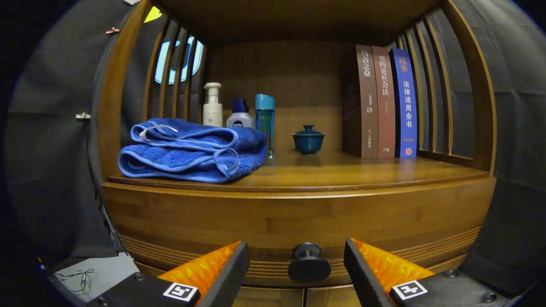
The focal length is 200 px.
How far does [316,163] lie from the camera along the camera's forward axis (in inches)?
12.60

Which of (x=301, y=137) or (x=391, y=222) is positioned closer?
(x=391, y=222)

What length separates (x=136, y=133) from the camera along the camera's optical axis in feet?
0.762

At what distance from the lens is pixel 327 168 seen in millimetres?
269

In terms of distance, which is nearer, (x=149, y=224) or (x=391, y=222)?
(x=391, y=222)

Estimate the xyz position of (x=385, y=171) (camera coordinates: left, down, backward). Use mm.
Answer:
(-146, 26, -234)

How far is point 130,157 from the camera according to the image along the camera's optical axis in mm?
212

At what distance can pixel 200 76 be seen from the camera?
0.505 m

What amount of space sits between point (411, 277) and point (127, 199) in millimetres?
279

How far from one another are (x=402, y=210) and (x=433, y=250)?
0.319 ft

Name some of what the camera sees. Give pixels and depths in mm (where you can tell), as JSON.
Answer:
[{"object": "light floor", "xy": [96, 275]}, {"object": "desk", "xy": [330, 172], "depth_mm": 245}, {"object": "wooden cabinet", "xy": [299, 220], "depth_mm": 180}]

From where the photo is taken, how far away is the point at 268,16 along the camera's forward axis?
1.169 ft

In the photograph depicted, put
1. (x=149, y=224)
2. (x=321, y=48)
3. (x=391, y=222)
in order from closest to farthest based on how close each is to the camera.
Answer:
(x=391, y=222) → (x=149, y=224) → (x=321, y=48)

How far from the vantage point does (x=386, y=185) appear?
0.577 ft

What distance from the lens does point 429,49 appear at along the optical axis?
0.275 metres

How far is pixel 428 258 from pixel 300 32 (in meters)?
0.605

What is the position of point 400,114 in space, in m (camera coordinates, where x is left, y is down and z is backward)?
(-0.244, -0.091, -0.328)

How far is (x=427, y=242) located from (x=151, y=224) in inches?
13.07
